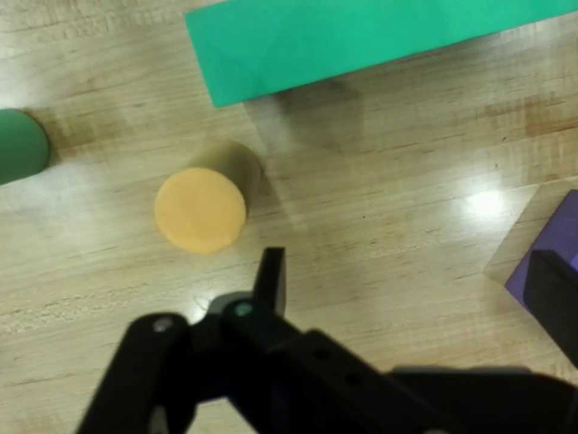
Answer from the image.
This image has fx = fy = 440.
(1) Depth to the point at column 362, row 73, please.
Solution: It's about 24.1 centimeters away.
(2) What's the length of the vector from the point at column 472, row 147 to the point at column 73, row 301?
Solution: Estimated: 26.2 centimeters.
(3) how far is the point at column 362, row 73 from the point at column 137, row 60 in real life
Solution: I'd say 12.2 centimeters.
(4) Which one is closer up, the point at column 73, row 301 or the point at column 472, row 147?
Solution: The point at column 472, row 147, it seems.
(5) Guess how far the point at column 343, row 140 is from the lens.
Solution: It's roughly 25.3 centimeters from the lens.
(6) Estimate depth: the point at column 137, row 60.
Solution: Estimated at 24.7 centimeters.
